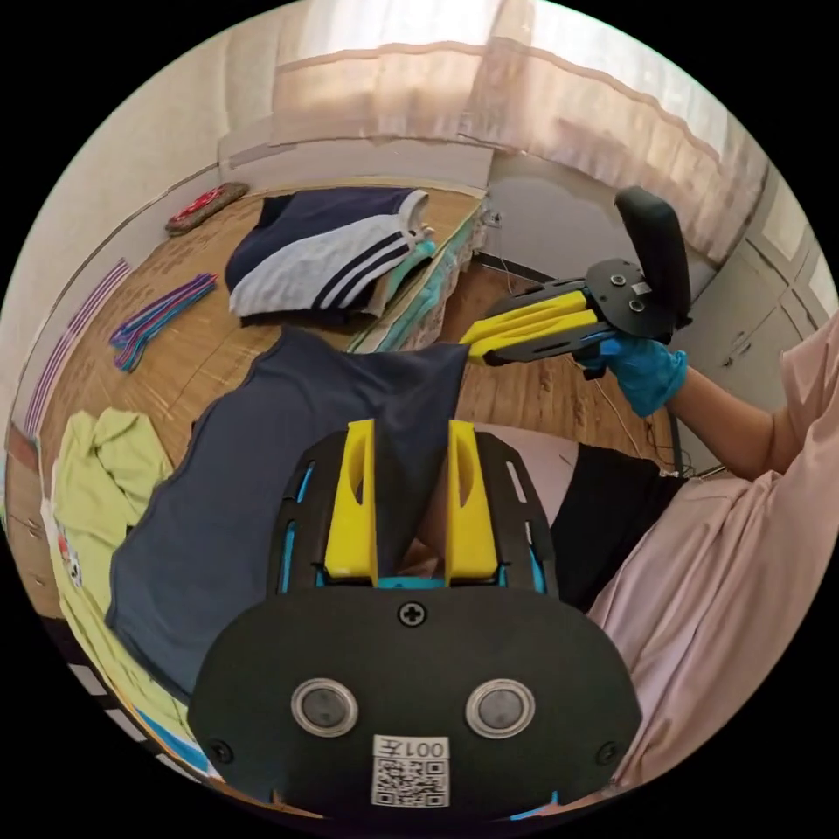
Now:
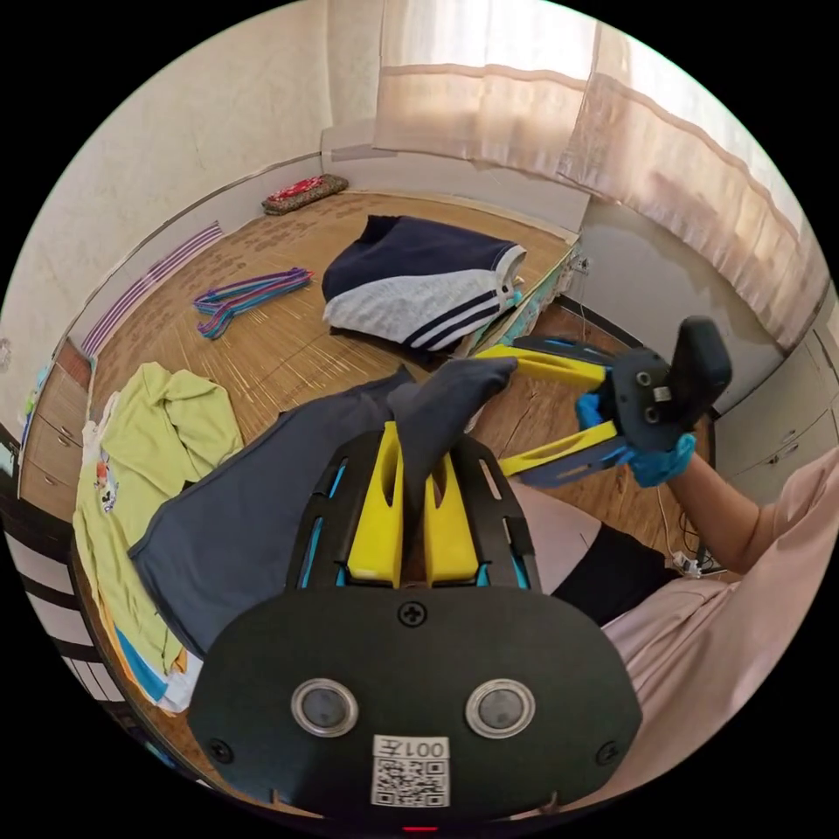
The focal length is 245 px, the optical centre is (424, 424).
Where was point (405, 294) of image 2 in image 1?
[305, 254]
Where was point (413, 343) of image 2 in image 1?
[322, 304]
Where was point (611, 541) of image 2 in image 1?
[595, 455]
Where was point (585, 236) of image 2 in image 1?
[494, 191]
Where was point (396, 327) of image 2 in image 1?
[301, 292]
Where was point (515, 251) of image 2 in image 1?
[416, 195]
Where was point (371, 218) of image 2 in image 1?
[267, 200]
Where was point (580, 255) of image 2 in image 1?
[491, 210]
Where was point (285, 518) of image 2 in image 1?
[227, 534]
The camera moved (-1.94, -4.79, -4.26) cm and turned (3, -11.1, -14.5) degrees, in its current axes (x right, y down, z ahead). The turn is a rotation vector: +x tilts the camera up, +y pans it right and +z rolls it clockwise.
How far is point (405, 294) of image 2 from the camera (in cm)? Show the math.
Match in image 1: (305, 254)
Lens distortion: too large to triangulate
Estimated depth ≈ 35.4 cm
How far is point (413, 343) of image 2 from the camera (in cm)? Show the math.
Match in image 1: (322, 304)
Lens distortion: too large to triangulate
Estimated depth ≈ 37.5 cm
